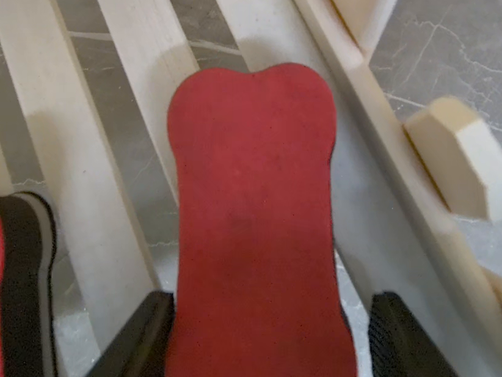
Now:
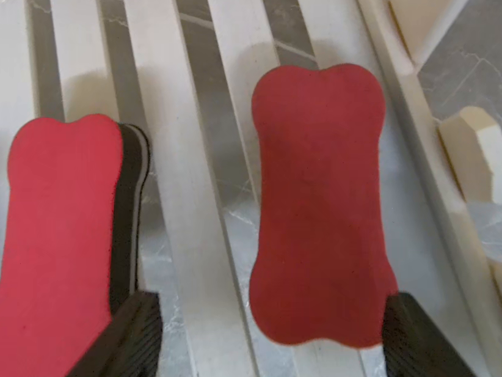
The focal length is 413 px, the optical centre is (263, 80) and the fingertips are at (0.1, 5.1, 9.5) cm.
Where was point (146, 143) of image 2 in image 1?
[48, 213]
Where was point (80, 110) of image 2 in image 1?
out of view
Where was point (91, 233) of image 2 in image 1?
out of view
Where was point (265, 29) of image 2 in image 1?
[176, 31]
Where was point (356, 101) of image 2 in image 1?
[301, 109]
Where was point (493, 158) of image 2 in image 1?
[483, 167]
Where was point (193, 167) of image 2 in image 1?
[113, 233]
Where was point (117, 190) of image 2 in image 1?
[3, 292]
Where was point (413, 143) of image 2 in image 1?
[377, 150]
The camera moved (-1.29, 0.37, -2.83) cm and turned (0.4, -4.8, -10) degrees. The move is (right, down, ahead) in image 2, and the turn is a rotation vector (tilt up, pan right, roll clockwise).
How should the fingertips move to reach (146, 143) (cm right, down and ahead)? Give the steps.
Match in image 1: (48, 213)
Lens distortion: small
Corrected for the turn = (48, 213) rotated by (-0.4, 4.8, 10) degrees = (71, 176)
Shift in x = 71 - 146 = -75 px
Pixels from centre = 71 - 263 = -192 px
Depth = (focal length * move right - pixels from centre * move ahead) / shift = (413 * (-1.29) - (-192) * (-2.83)) / (-75) = (-532.77 - 543.36) / (-75) = -1076.13 / (-75) = 14.3 cm
Right of the camera = (x - centre x) * depth / focal length = (146 - 263) * 14.3 / 413 = -4.1 cm
Down from the camera = (y - centre y) * depth / focal length = (143 - 80) * 14.3 / 413 = 2.2 cm
From the fingertips = (right, down, depth) - fingertips = (-4.1, 2.2, 14.3) - (0.1, 5.1, 9.5) = (-4.2, -2.9, 4.8) cm
Is that point where the fingertips would close? no
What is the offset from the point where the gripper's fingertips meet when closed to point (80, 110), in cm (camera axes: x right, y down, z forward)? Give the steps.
Match in image 1: out of view, so can't triangulate
Depth by eye ≈ 15.4 cm
Right of the camera = (x - centre x) * depth / focal length = (80 - 263) * 15.4 / 413 = -6.8 cm
Down from the camera = (y - centre y) * depth / focal length = (110 - 80) * 15.4 / 413 = 1.1 cm
From the fingertips = (right, down, depth) - fingertips = (-6.8, 1.1, 15.4) - (0.1, 5.1, 9.5) = (-6.9, -4.0, 5.9) cm
Is that point where the fingertips would close? no
